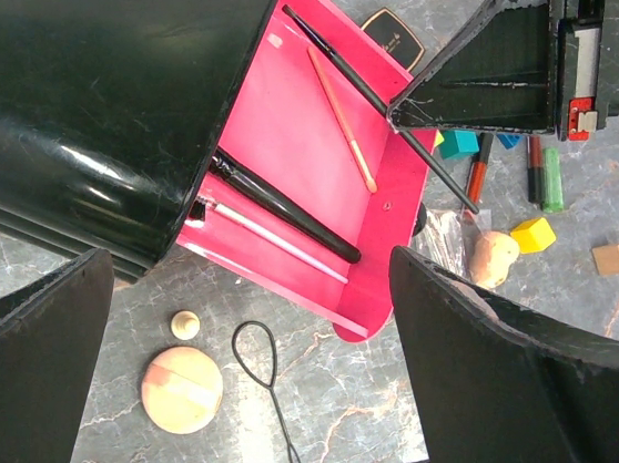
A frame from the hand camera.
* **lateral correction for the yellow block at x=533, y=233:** Right by 27.5 centimetres.
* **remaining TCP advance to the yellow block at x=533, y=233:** 18.6 centimetres.
